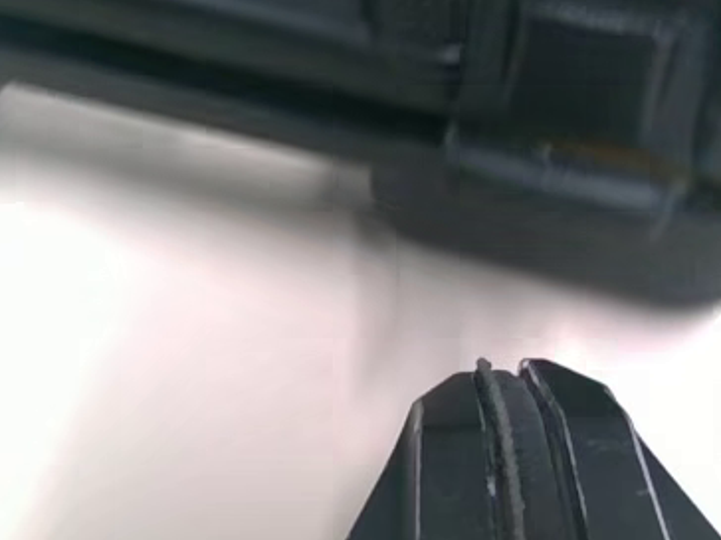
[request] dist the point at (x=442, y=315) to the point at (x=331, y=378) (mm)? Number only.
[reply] 21
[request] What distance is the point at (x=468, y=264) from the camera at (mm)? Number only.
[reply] 132
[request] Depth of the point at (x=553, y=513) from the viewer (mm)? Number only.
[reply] 63
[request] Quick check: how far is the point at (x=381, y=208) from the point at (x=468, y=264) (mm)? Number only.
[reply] 18
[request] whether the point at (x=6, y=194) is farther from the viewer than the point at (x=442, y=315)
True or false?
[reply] true
